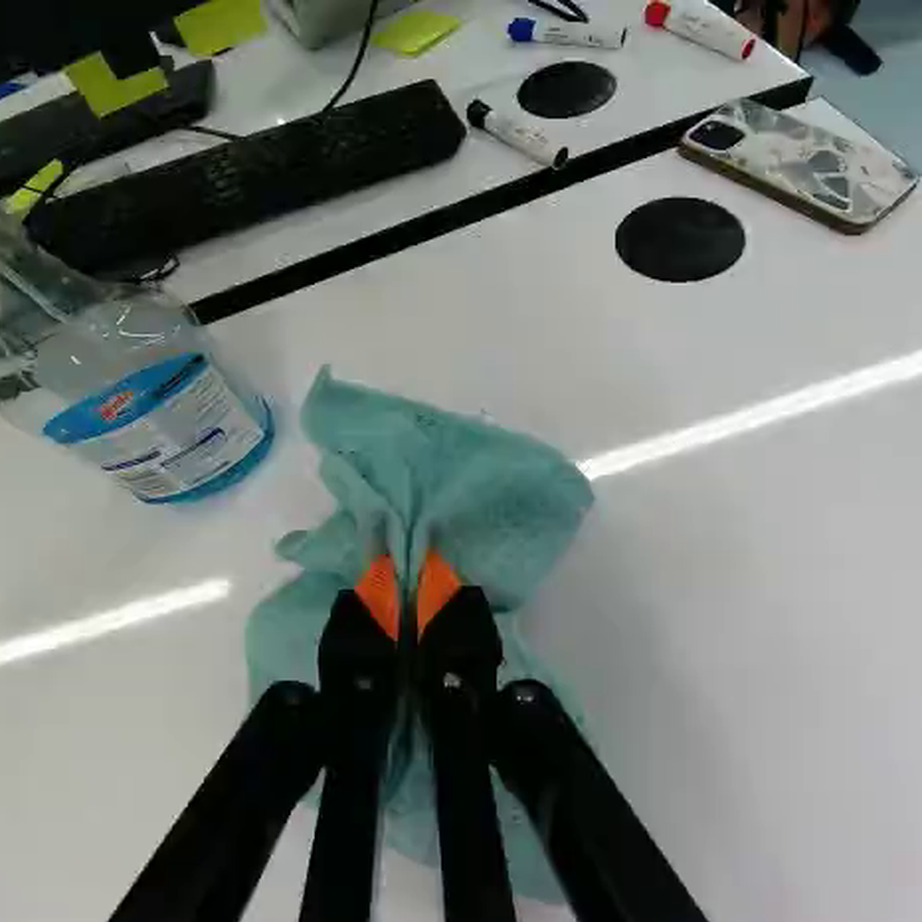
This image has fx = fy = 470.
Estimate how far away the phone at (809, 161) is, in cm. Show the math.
True size ≈ 16.1 cm
Opposite edges: (713, 115), (900, 205)
Size in pixels = sqrt((900 - 713)^2 + (205 - 115)^2) = 208 px
Distance from the camera = focal length * true size / size in pixels = 470 * 16.1 / 208 = 36.4 cm
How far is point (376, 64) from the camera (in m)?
0.530
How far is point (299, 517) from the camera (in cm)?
32.5
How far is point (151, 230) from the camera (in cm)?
43.7
